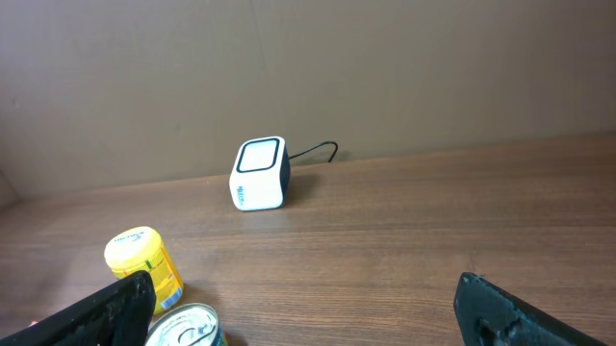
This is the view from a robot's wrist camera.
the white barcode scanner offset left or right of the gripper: 2.9 in to the left
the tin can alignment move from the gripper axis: 4.3 in to the left, 7.3 in down
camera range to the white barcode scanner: 20.3 in
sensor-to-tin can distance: 11.4 in
